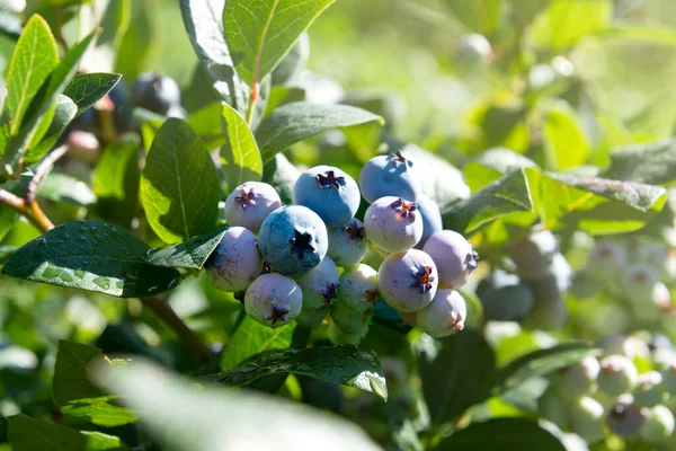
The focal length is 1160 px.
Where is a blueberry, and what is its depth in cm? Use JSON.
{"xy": [293, 239], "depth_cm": 23.6}
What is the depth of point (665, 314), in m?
0.385
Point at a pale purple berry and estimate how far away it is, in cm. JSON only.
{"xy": [234, 261], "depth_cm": 24.2}
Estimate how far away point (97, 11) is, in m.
0.354
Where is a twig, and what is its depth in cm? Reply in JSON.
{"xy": [178, 326], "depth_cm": 30.2}
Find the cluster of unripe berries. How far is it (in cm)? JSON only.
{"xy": [335, 253], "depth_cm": 25.2}
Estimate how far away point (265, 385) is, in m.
0.278
